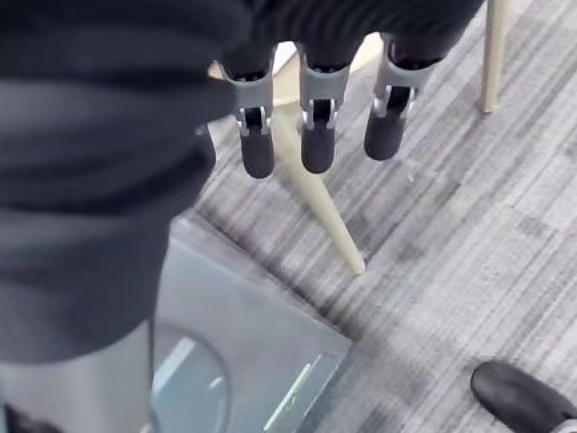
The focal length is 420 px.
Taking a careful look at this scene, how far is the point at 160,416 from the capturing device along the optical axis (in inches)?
10.46

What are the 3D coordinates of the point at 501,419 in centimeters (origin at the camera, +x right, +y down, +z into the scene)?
(23.3, 22.3, 48.3)

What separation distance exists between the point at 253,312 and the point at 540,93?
0.57 metres

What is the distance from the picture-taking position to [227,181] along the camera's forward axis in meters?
0.77

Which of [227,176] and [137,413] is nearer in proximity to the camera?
[137,413]

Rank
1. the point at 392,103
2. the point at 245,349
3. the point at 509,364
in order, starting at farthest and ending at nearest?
1. the point at 509,364
2. the point at 245,349
3. the point at 392,103

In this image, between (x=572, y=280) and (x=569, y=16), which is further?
(x=569, y=16)

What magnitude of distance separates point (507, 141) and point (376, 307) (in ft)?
0.97

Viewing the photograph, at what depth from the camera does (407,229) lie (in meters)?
0.62

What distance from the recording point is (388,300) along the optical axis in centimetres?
58.6

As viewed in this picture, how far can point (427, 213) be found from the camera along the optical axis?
619mm

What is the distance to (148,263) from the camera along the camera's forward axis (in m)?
0.06

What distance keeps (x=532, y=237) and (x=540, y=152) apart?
0.405 ft

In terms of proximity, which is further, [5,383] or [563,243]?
[563,243]

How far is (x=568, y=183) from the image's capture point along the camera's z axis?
581 mm

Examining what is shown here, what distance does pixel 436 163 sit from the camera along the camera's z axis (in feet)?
2.12

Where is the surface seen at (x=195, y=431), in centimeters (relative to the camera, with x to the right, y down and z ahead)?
(-7.1, 16.3, 30.9)

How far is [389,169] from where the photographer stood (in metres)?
0.67

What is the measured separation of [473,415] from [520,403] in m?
0.07

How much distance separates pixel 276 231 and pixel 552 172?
384mm

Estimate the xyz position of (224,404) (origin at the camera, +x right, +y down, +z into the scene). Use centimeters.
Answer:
(-5.0, 14.8, 32.4)

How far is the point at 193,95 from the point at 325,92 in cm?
9.8

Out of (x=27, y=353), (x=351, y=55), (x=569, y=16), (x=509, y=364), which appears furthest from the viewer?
(x=569, y=16)
